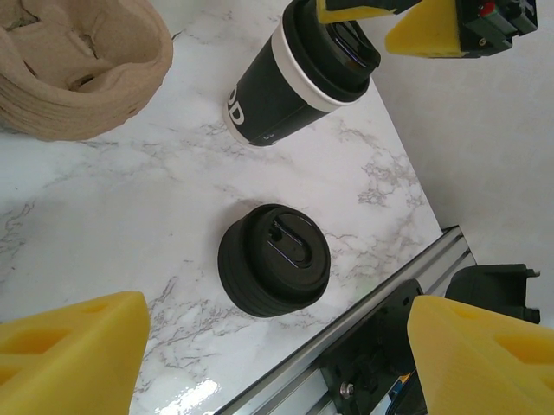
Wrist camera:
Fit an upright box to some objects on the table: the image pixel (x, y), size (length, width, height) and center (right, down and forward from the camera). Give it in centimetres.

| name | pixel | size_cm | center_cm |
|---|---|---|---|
| black plastic cup lid | [275, 260] | [8.0, 7.8, 5.2] | [-0.6, 4.4, 27.4] |

